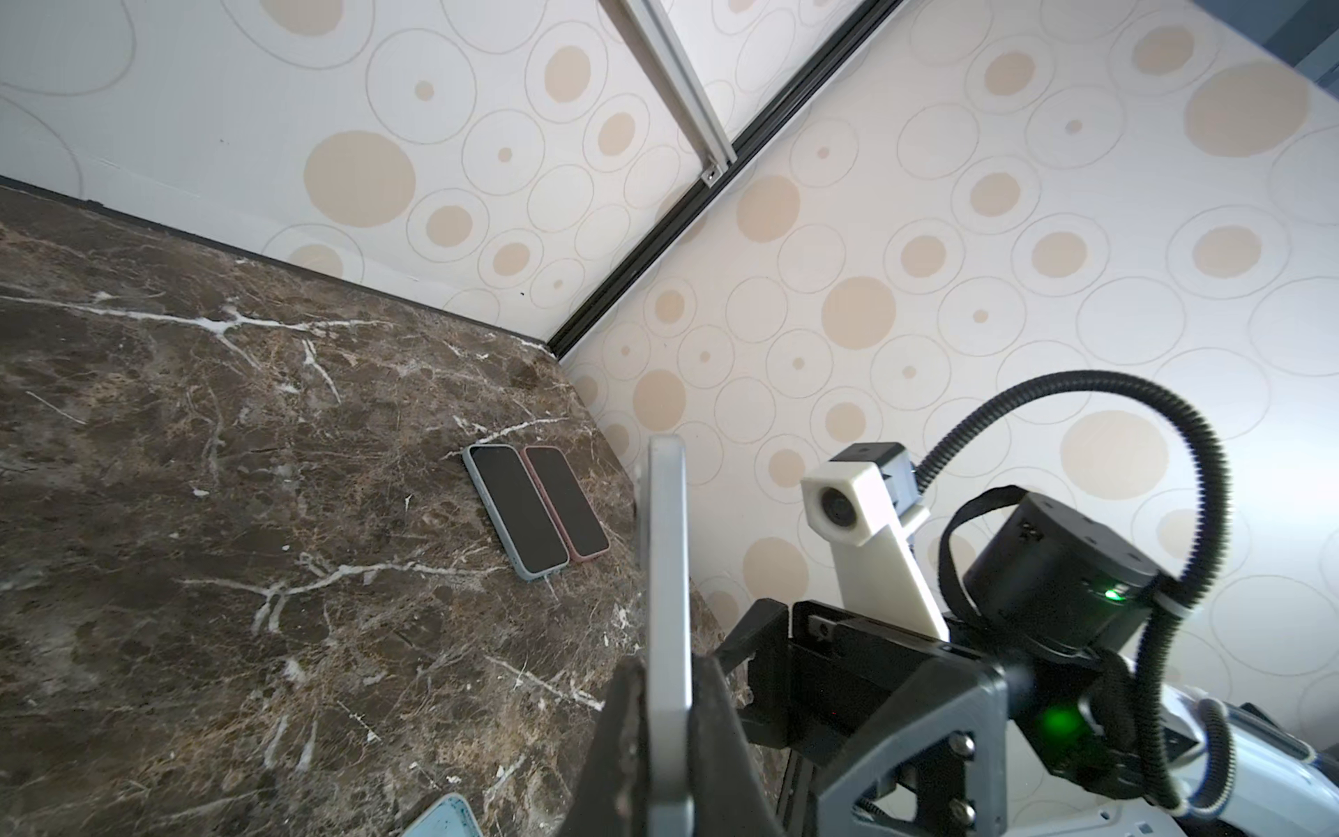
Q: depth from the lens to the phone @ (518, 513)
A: 49.4 cm.
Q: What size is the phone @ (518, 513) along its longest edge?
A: 14.9 cm.
